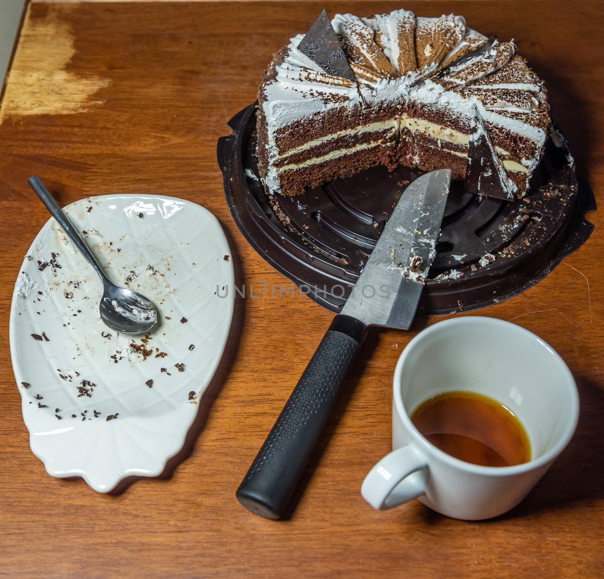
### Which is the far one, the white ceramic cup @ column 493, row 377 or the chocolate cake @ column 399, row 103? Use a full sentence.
Looking at the white ceramic cup @ column 493, row 377 and the chocolate cake @ column 399, row 103, the one further back is the chocolate cake.

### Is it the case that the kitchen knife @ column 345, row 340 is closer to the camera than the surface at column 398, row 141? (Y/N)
Y

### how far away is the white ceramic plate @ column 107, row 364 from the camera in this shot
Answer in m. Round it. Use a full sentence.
Looking through the camera, the white ceramic plate @ column 107, row 364 is about 0.57 m away.

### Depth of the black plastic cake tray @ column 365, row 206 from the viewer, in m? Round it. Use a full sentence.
The black plastic cake tray @ column 365, row 206 is at a depth of 0.63 m.

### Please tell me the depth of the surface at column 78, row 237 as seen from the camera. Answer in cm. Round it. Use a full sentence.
The camera sees the surface at column 78, row 237 at a depth of 61 cm.

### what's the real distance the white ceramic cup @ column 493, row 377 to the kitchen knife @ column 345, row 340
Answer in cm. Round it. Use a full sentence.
Taking depth into account, the white ceramic cup @ column 493, row 377 and the kitchen knife @ column 345, row 340 are 9 cm apart.

